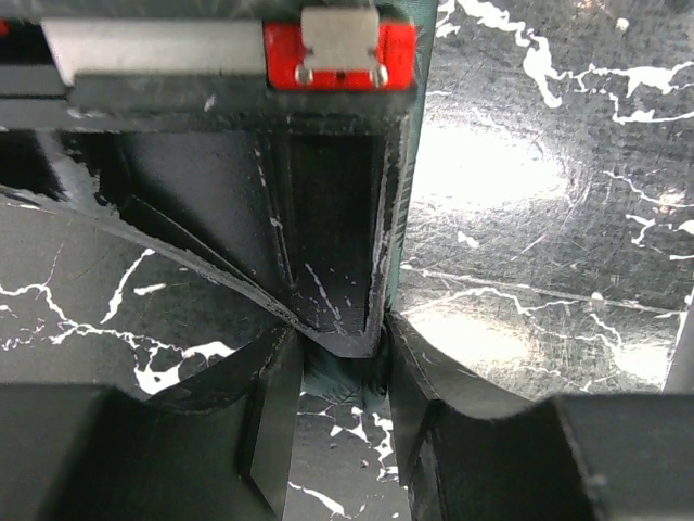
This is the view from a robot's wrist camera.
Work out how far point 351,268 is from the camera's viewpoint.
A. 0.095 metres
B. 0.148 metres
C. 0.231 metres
A. 0.095 metres
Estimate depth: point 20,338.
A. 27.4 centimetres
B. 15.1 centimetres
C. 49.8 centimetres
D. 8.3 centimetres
B. 15.1 centimetres
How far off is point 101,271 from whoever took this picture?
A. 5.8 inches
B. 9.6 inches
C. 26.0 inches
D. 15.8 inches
A. 5.8 inches
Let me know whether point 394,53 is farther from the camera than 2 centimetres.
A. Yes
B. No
A. Yes
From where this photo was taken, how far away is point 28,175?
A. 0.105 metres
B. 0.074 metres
B. 0.074 metres
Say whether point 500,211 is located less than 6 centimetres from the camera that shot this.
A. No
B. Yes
A. No
